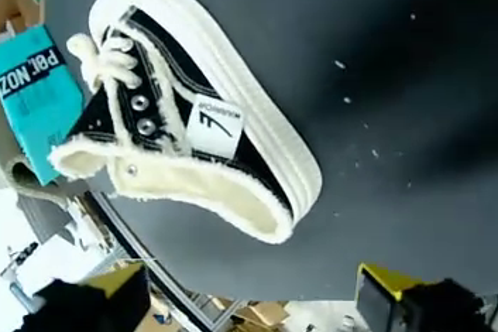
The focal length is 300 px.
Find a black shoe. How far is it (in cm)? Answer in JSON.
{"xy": [189, 136], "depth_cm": 18.2}
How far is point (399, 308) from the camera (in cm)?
6.5
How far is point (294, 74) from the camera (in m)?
0.188
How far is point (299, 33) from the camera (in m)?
0.168
